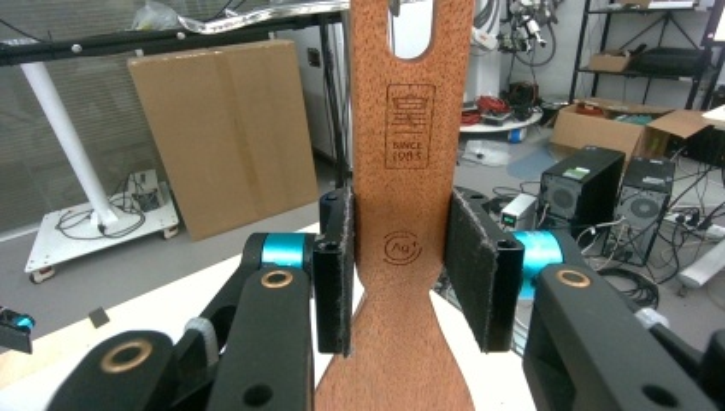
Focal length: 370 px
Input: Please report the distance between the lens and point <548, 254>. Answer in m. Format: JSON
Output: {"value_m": 0.077}
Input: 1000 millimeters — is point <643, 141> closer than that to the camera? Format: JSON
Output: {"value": false}
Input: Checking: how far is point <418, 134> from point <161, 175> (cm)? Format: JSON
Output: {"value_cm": 266.7}
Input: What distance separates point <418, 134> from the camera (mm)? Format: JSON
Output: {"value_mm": 87}
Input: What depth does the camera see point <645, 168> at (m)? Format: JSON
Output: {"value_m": 1.486}
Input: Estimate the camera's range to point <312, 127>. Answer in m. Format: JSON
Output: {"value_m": 2.523}
